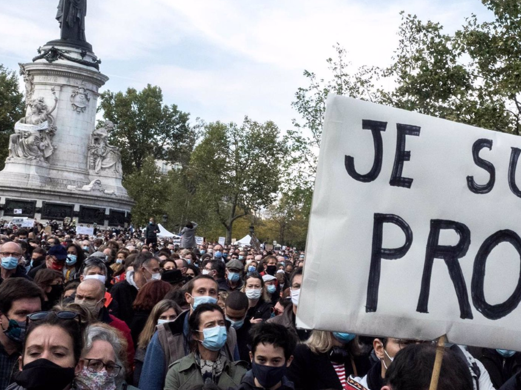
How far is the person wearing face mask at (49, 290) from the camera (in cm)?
737.1
